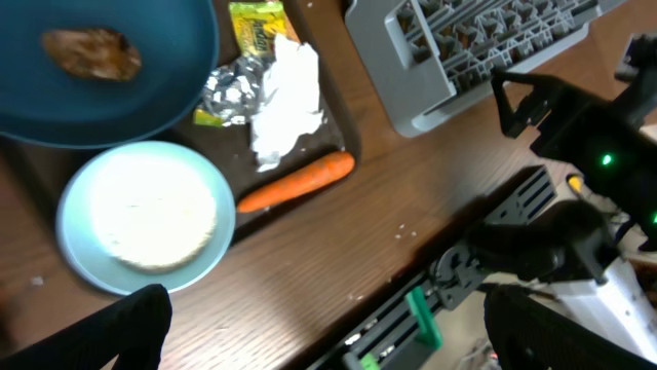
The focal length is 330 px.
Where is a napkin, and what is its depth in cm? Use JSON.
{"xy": [282, 98], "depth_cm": 32.7}
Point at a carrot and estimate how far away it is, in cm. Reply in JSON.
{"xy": [298, 182], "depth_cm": 33.7}
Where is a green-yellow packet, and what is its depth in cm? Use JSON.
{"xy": [256, 21], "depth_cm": 34.7}
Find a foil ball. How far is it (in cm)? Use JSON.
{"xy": [228, 93], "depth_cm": 32.8}
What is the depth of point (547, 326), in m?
0.070
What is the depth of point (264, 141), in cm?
32.8
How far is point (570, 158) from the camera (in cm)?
30.9
